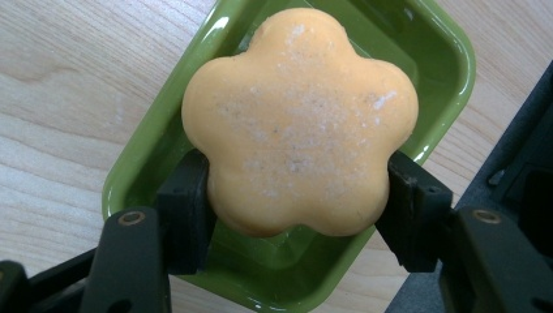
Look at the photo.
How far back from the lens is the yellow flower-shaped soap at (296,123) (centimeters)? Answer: About 7.0cm.
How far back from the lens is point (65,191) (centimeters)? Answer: About 12.3cm.
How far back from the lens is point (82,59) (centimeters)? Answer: About 11.6cm.
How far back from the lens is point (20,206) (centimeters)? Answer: About 12.1cm.
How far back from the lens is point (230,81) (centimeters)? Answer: About 6.9cm.
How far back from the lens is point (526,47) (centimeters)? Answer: About 15.2cm.
